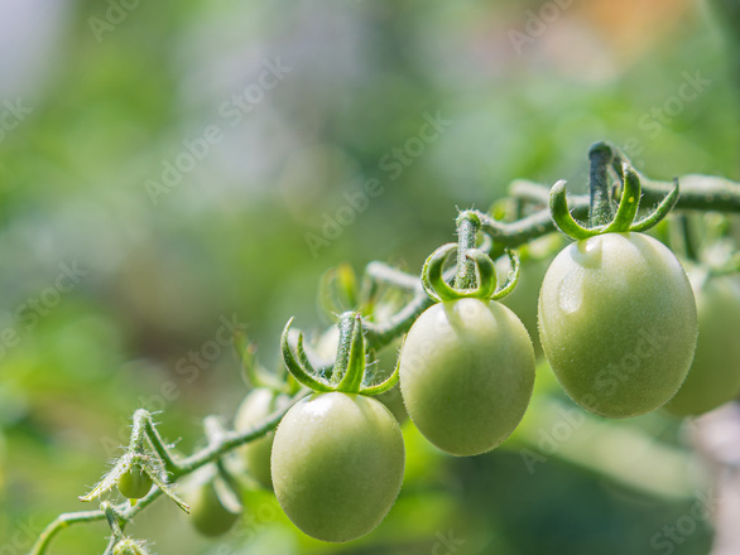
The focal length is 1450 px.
Q: Would you say the green cherry tomato at (x=618, y=323) is wider than 0.9 centimetres? Reply YES or NO.
A: YES
Q: how long is the thing, the green calyx at (x=602, y=202)
Report lengths in cm.
A: 1.7
Q: From the camera, how far is the green calyx at (x=602, y=202) (cm)?
A: 19.1
Q: How far are the green calyx at (x=602, y=202) and the green cherry tomato at (x=618, y=323) from each other (cm)?
A: 1.8
